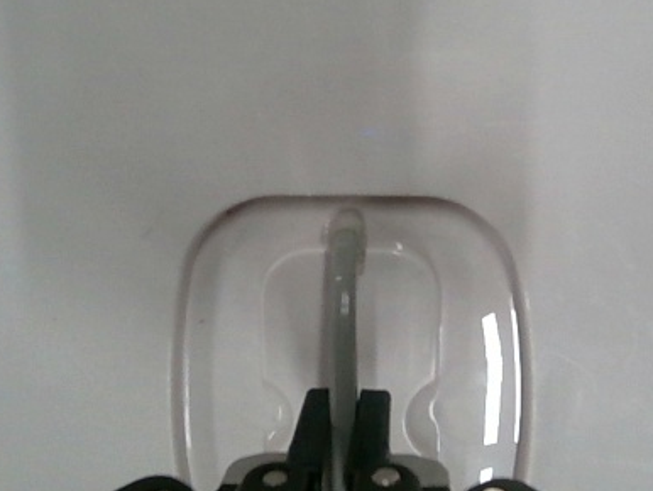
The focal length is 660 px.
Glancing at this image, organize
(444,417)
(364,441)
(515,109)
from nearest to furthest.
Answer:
(364,441), (515,109), (444,417)

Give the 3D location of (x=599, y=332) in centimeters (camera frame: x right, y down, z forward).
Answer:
(7.3, 2.3, 17.0)

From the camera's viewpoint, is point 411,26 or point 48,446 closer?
point 411,26

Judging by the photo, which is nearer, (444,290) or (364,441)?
(364,441)

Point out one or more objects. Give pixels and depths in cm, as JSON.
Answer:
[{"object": "grey handle", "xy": [344, 300], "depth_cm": 17.1}]

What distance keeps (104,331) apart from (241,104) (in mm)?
73

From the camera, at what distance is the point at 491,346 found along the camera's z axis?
0.579 feet

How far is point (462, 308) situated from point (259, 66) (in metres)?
0.083

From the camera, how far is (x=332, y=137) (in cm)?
16.7

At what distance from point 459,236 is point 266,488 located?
8.3cm

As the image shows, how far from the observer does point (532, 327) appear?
6.81 inches

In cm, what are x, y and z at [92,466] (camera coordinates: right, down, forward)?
(-6.6, 6.2, 19.6)

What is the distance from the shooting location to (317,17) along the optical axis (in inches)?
6.31

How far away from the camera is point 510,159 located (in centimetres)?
16.3

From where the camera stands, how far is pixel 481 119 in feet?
0.530

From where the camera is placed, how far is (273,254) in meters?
0.180

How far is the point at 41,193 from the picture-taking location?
0.179m

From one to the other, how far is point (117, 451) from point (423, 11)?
14.7cm
